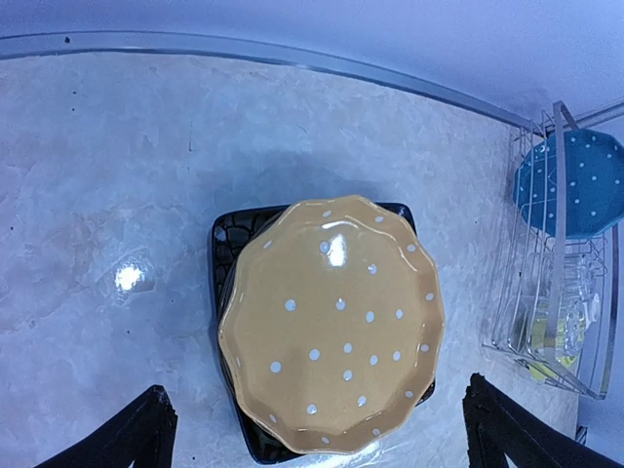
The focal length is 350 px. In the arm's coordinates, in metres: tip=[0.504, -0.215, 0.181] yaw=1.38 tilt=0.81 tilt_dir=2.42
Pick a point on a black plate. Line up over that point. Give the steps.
Black plate: pixel (235, 228)
Going straight down, the gripper lands at: (225, 358)
Error right in the image ≈ 0.012 m
Error up in the image ≈ 0.086 m
Image right, in the arm's axes = (cos(yaw), sin(yaw)) = (cos(1.38), sin(1.38)) = (0.190, 0.982)
Image up, in the arm's axes = (-sin(yaw), cos(yaw)) = (-0.982, 0.190)
Move = error right × image right + error up × image up = 0.012 × (0.190, 0.982) + 0.086 × (-0.982, 0.190) = (-0.082, 0.028) m
Goal = tip + move = (0.504, -0.215) + (-0.082, 0.028) = (0.422, -0.187) m
Length of the move = √((-0.082)² + 0.028²) = 0.087 m
Already lined up (within 0.02 m)? 0.087 ≥ 0.02, so no
